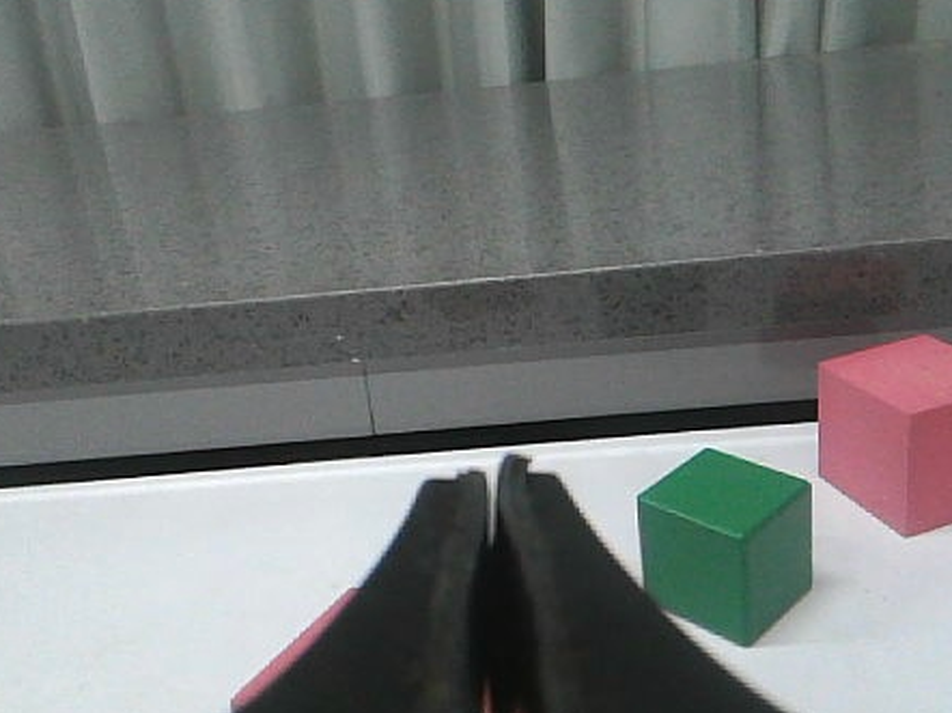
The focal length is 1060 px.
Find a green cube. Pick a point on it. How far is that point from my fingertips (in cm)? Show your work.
Where the fingertips would meet: pixel (484, 605), depth: about 11.6 cm
Green cube: pixel (726, 543), depth: about 38.3 cm
Ahead = object depth - fingertip depth = 38.3 - 11.6 = 26.7 cm
Right of the fingertips: about 8.7 cm
Down from the fingertips: about 5.4 cm
Distance = sqrt(ahead^2 + right^2 + down^2) = sqrt(26.7^2 + 8.7^2 + 5.4^2) = 28.6 cm
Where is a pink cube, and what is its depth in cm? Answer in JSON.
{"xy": [920, 431], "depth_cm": 43.1}
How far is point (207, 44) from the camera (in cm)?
109.4
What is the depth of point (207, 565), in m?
0.493
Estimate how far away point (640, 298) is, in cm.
53.0
